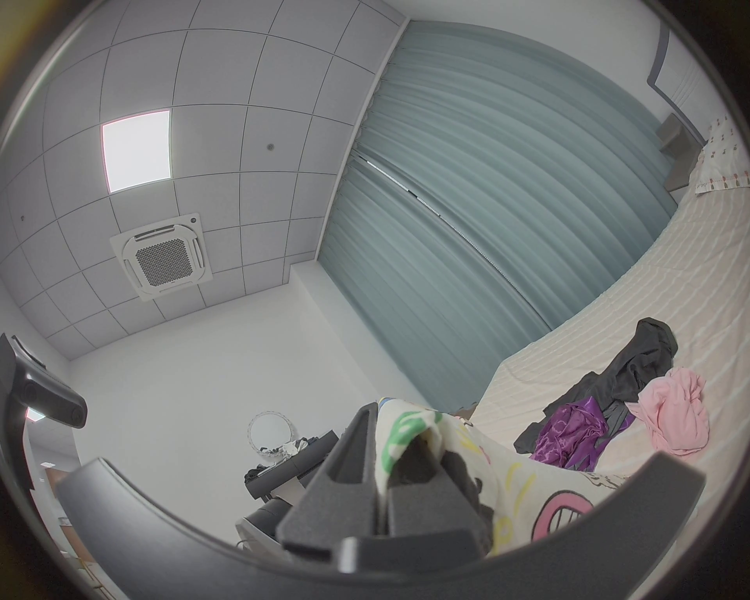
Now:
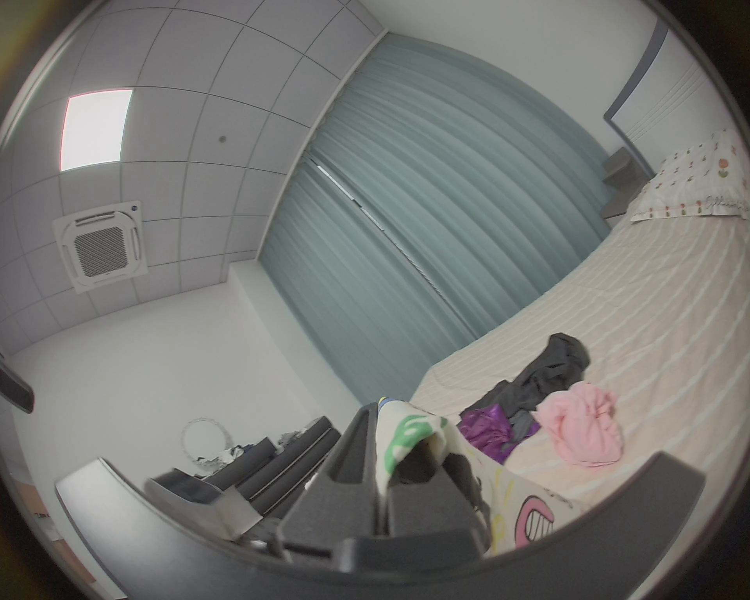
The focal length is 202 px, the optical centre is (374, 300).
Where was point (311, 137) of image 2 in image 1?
[357, 135]
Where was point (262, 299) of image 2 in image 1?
[324, 297]
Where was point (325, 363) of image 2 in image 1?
[388, 358]
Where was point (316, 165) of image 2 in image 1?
[366, 161]
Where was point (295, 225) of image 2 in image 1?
[351, 223]
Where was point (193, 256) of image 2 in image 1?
[255, 261]
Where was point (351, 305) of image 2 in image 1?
[415, 299]
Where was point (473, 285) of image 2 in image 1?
[544, 271]
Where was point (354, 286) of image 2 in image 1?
[417, 279]
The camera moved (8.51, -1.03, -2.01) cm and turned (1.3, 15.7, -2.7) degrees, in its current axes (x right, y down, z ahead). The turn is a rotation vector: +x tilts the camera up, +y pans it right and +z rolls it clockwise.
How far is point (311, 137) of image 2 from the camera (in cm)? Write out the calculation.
In image 1: (357, 135)
Lens distortion: too large to triangulate
Depth by eye ≈ 178.0 cm
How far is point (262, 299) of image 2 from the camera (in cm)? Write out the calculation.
In image 1: (324, 297)
Lens distortion: too large to triangulate
Depth by eye ≈ 247.4 cm
